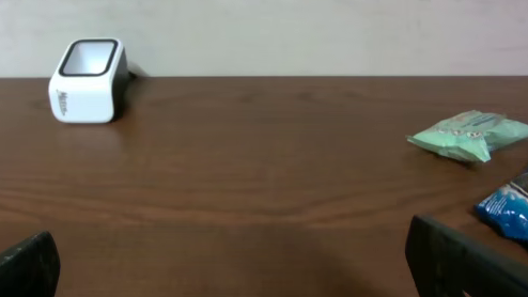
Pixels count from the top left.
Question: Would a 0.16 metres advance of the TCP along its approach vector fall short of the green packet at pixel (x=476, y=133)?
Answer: yes

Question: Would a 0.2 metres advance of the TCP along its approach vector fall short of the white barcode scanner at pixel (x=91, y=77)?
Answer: yes

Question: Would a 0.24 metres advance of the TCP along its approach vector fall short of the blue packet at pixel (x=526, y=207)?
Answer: no

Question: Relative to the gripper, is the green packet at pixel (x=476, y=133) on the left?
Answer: no

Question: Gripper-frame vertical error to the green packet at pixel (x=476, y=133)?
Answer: Move the gripper 0.087 metres down.

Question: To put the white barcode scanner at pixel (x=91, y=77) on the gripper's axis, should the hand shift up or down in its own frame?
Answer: Go down.

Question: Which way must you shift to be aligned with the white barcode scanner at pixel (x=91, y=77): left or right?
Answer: Easy: left.

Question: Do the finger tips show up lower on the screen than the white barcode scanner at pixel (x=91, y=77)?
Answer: Yes.

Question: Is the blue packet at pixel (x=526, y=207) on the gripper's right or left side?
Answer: The answer is right.

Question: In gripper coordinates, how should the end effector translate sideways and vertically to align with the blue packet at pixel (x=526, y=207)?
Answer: Go 0.255 metres right and 0.110 metres down.

